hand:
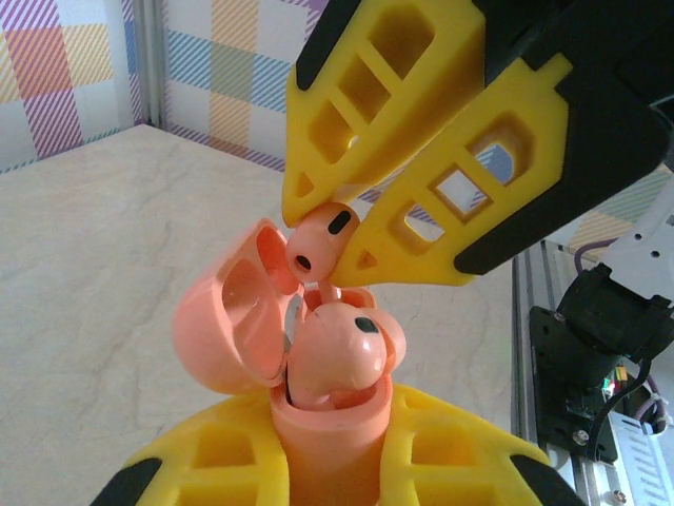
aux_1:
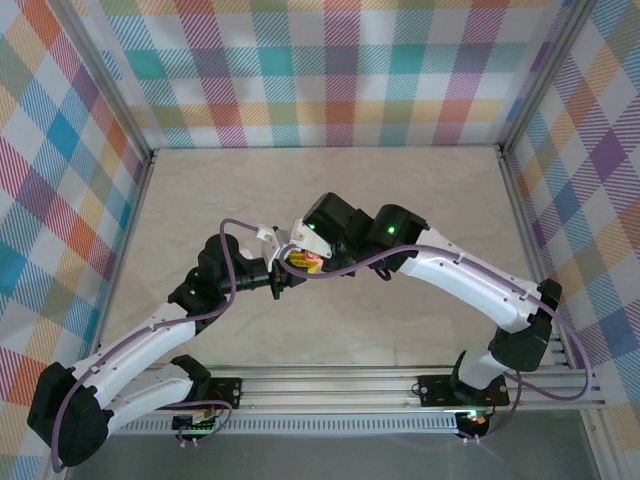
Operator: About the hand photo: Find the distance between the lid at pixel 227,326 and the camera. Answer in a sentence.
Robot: Measured from the camera, the lid at pixel 227,326 is 65 millimeters away.
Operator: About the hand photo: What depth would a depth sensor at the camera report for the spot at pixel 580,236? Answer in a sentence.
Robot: Looking through the camera, the spot at pixel 580,236 is about 689 millimeters away.
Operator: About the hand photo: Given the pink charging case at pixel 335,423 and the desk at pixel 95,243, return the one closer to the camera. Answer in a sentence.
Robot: For the pink charging case at pixel 335,423 versus the desk at pixel 95,243, closer to the camera is the pink charging case.
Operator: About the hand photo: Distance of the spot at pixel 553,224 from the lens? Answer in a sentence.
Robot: Looking through the camera, the spot at pixel 553,224 is about 69 millimeters away.
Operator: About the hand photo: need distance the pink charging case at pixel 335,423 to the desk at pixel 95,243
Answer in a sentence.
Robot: The estimated distance from the desk at pixel 95,243 to the pink charging case at pixel 335,423 is 513 millimeters.
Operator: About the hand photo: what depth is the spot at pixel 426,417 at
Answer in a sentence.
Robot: The spot at pixel 426,417 is at a depth of 71 millimeters.
